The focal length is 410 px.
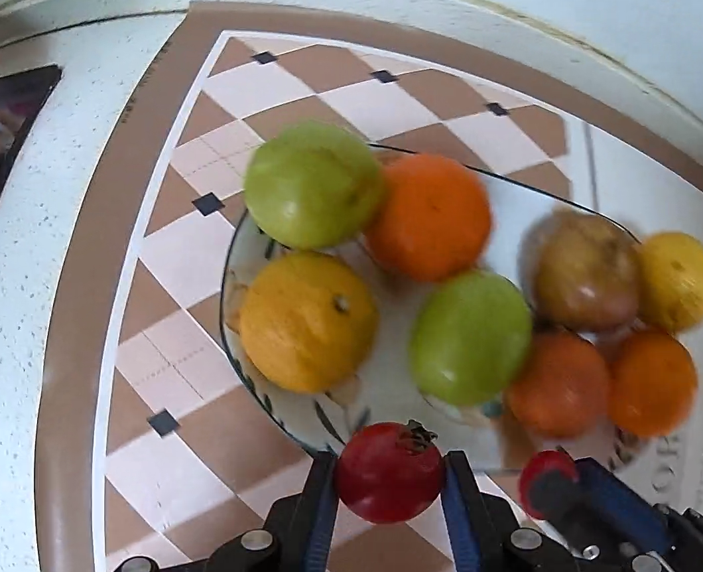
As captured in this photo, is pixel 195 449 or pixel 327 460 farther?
pixel 195 449

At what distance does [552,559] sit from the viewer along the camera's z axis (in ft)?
0.18

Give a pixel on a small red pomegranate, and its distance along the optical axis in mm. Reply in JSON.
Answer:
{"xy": [388, 481], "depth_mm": 98}

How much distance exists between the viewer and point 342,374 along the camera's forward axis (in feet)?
0.52

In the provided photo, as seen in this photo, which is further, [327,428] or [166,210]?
[166,210]

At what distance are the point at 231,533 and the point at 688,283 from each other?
0.28 m

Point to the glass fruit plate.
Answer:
(251,383)

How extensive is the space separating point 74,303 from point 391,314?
0.18 meters

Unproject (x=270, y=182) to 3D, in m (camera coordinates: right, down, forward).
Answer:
(-0.031, -0.040, 0.150)

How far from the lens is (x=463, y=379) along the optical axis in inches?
6.17

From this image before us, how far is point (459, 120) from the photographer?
10.05 inches

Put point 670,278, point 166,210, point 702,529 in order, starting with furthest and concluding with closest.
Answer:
point 166,210 → point 670,278 → point 702,529

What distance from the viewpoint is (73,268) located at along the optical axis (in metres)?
0.20

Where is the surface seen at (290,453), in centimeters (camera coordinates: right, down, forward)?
(-3.2, 8.2, 18.9)

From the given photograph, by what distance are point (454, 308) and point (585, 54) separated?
259 mm

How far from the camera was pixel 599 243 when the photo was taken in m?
0.17

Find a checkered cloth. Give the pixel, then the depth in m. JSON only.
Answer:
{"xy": [172, 410], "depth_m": 0.187}

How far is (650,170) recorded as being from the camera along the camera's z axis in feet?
0.92

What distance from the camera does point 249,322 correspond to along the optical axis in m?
0.15

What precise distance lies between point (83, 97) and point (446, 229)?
271mm
